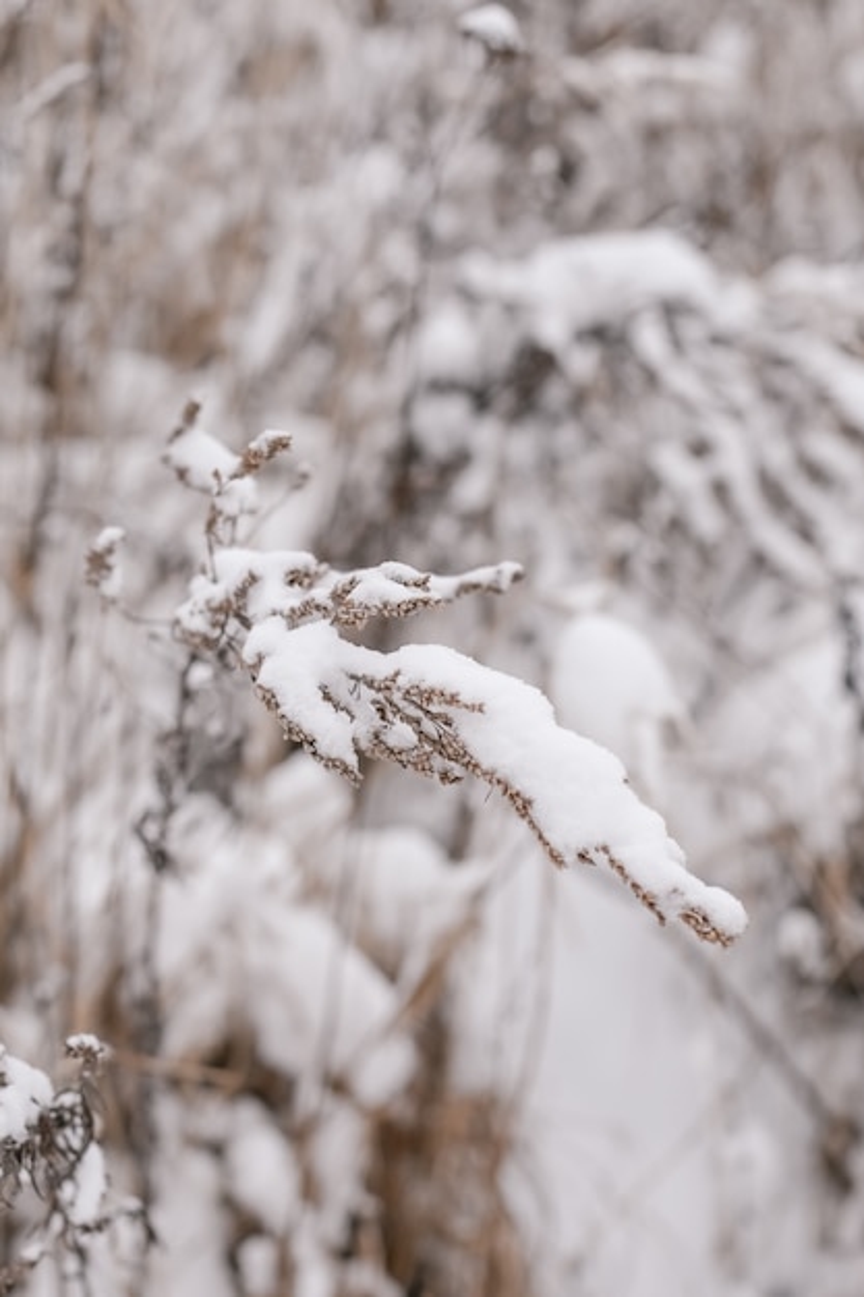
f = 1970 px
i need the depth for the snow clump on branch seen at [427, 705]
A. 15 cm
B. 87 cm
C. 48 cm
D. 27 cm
C
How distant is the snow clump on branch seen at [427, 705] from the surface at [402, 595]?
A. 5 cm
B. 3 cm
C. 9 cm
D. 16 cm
B
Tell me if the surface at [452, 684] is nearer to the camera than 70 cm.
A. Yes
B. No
A
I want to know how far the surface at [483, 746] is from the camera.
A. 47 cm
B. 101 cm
A
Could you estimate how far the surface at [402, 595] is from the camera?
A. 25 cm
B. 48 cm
B
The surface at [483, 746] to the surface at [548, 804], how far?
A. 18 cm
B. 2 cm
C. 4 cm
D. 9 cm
B
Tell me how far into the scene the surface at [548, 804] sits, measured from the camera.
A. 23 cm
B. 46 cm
B
